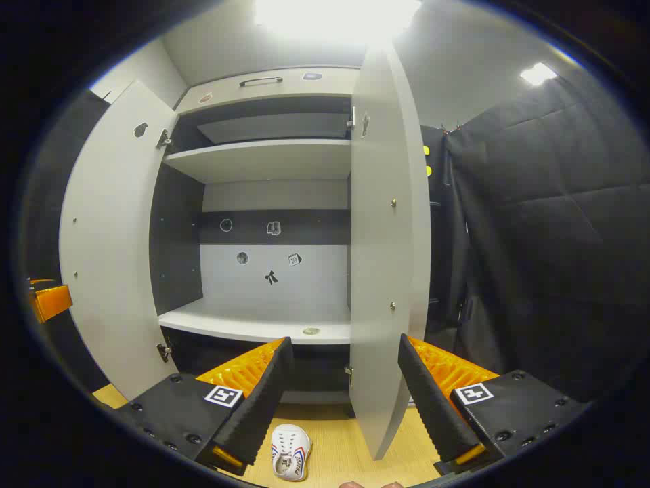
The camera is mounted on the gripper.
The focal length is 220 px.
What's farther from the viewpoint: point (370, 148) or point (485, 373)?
point (370, 148)
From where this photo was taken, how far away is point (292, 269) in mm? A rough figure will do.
~659 mm
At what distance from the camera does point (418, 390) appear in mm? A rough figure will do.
~83 mm
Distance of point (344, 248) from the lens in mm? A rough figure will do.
~670 mm
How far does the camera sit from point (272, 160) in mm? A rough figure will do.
~507 mm
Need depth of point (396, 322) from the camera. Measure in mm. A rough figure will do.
~160 mm
